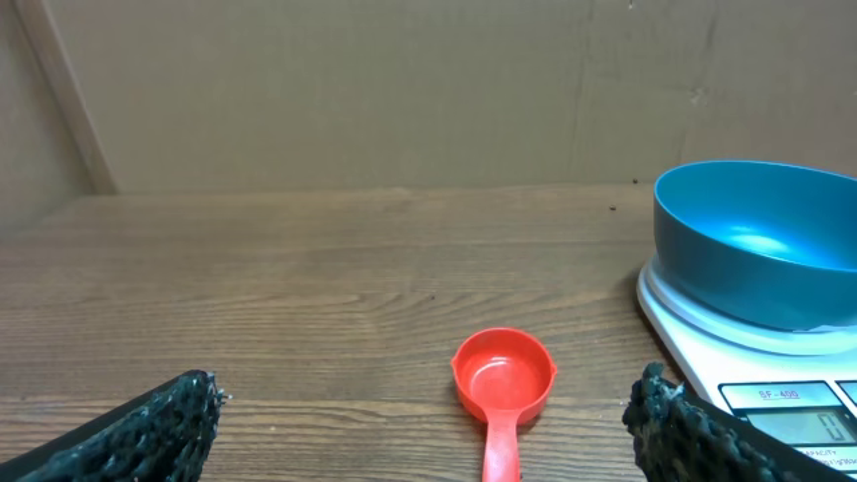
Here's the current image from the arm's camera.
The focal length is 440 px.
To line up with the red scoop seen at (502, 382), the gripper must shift right.
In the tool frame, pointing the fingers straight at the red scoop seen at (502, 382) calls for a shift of 0.050 metres right and 0.145 metres down.
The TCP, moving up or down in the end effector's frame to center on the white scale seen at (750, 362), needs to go 0.123 metres down.
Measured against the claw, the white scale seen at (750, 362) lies right.
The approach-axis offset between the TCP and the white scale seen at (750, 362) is 0.148 metres.
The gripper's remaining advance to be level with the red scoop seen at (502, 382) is 0.154 metres.
